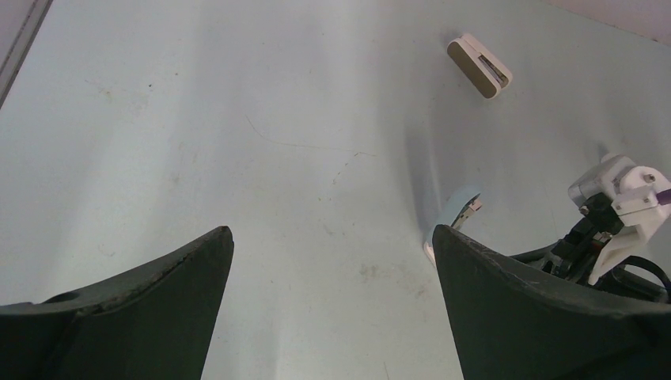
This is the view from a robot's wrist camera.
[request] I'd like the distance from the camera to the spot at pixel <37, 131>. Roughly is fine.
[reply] 33 centimeters
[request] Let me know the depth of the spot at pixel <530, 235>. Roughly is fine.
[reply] 46 centimeters
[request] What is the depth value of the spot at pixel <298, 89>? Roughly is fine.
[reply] 43 centimeters
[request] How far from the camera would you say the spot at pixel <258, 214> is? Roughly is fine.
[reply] 37 centimeters
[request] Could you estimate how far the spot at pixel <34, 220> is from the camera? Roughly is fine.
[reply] 31 centimeters
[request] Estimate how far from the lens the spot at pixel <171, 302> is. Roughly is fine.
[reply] 9 centimeters
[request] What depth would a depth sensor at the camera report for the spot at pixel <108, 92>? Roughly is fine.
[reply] 36 centimeters
